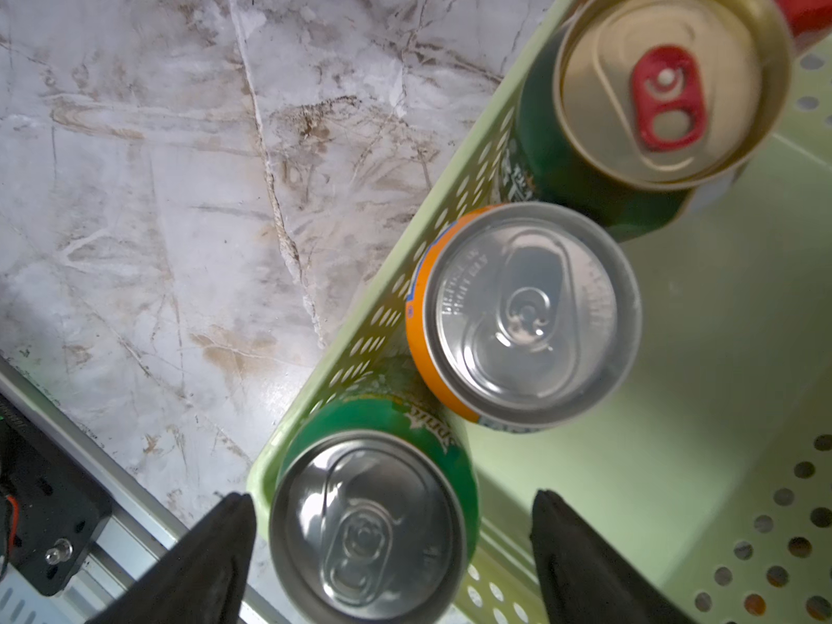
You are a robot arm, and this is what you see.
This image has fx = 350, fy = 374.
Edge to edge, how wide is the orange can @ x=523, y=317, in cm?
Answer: 5.9
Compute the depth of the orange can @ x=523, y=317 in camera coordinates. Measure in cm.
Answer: 9.1
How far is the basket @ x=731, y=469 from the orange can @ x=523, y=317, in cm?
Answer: 18.8
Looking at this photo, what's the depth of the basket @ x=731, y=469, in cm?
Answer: 18.4
